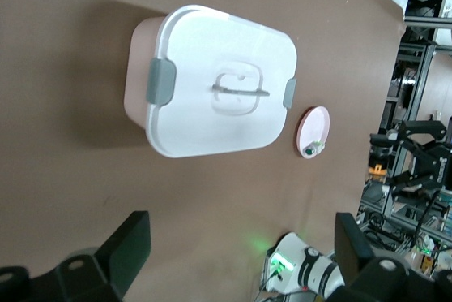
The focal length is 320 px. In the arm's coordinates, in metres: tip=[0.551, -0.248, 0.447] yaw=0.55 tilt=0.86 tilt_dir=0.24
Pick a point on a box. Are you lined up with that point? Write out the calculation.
Box: pixel (219, 92)
Going straight down, the gripper lands at: (25, 91)
Error right in the picture ≈ 0.237 m
Error up in the picture ≈ -0.026 m
Picture right, in the arm's axes = (cos(yaw), sin(yaw)) = (cos(0.55), sin(0.55)) = (0.853, 0.523)
Picture up, in the arm's axes = (-sin(yaw), cos(yaw)) = (-0.523, 0.853)
Move = error right · picture right + error up · picture up = 0.237 · (0.853, 0.523) + (-0.026) · (-0.523, 0.853) = (0.216, 0.102) m
Target = tip + move = (0.551, -0.248) + (0.216, 0.102) = (0.767, -0.146) m
Length of the move = √(0.216² + 0.102²) = 0.239 m
Lined up (within 0.02 m)? 0.239 ≥ 0.02, so no
